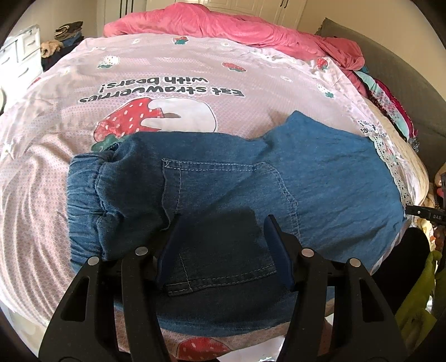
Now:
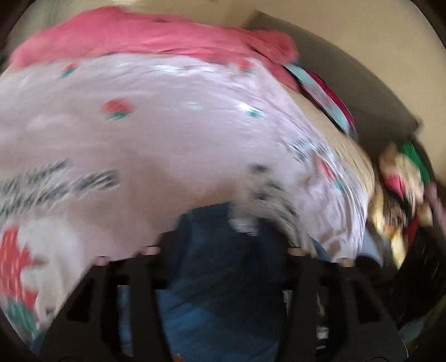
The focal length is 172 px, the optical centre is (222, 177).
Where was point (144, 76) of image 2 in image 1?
[246, 56]
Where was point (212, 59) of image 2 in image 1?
[294, 55]
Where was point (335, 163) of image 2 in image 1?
[393, 148]
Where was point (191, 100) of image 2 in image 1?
[284, 75]
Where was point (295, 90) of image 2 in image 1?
[363, 95]
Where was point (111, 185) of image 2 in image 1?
[240, 95]
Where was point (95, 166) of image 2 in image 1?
[227, 86]
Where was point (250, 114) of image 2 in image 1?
[327, 95]
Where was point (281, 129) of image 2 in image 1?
[350, 110]
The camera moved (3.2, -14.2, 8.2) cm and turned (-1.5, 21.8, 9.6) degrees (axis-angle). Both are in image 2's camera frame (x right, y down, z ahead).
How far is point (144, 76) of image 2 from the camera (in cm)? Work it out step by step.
In image 1: (246, 56)
Lens distortion: too large to triangulate
Estimated depth ≈ 32.8 cm
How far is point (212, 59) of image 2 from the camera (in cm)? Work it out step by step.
In image 1: (294, 55)
Lens distortion: too large to triangulate
Estimated depth ≈ 61.0 cm
